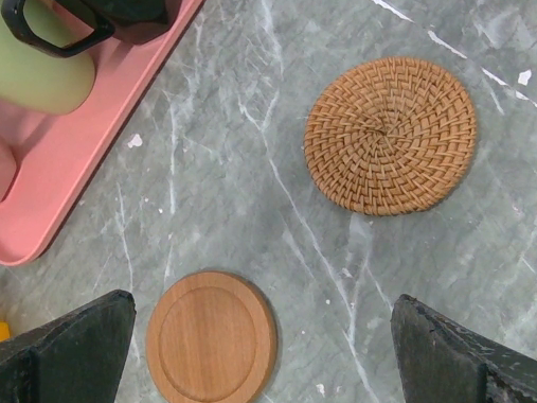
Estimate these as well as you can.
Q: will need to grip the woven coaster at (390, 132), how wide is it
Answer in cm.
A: 9.8
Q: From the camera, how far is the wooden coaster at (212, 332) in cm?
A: 28.3
